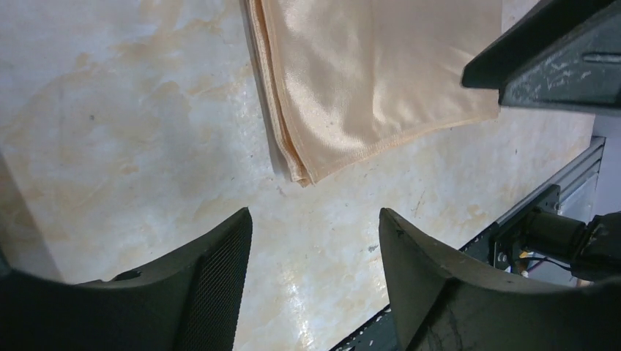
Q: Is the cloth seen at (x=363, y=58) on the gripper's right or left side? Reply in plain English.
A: Right for the cloth.
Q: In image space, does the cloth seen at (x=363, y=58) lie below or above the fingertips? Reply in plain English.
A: In the frame, the cloth seen at (x=363, y=58) is above the fingertips.
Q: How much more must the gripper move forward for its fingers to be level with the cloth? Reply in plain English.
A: 13.3 cm.
